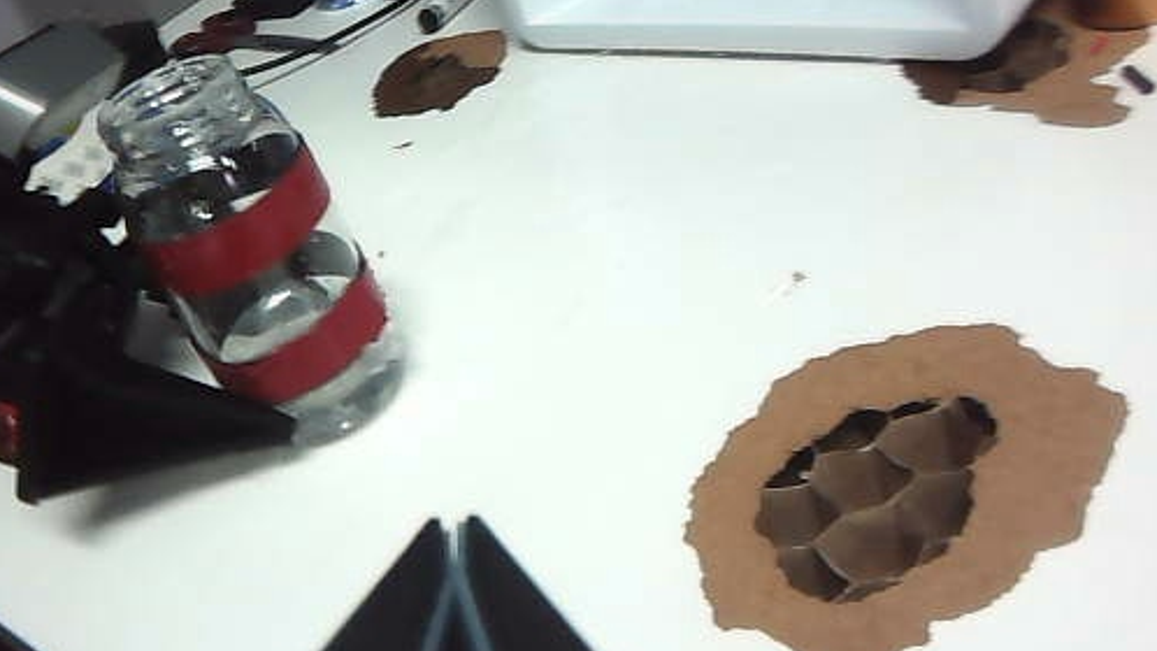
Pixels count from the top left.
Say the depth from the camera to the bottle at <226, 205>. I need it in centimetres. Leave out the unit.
31.4
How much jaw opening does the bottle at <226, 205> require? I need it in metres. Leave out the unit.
0.059
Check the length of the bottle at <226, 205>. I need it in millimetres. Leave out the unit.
135
